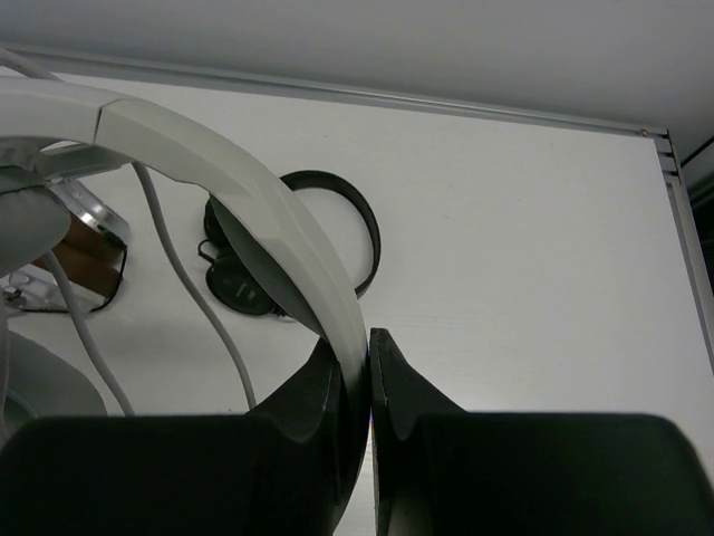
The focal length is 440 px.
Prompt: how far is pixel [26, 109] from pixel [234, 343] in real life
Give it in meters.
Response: Approximately 0.337 m

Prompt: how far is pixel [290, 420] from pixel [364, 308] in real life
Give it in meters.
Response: Approximately 0.360 m

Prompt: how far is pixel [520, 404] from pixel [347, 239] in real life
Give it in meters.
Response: Approximately 0.236 m

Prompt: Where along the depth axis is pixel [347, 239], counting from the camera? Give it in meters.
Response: Approximately 0.460 m

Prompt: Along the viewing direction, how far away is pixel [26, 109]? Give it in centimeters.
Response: Approximately 9.1 cm

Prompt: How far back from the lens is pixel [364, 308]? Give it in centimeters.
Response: Approximately 43.5 cm

